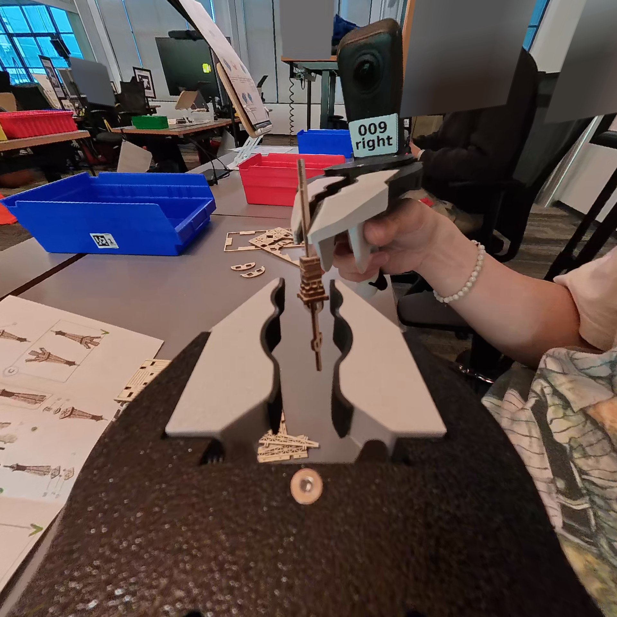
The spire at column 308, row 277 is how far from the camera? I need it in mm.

133 millimetres

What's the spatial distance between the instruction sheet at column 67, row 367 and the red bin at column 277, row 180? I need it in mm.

613 millimetres

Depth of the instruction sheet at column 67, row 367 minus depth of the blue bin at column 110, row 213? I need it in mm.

-178 millimetres

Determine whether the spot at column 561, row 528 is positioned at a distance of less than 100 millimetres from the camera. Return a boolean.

false

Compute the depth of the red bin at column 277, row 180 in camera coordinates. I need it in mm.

696 millimetres

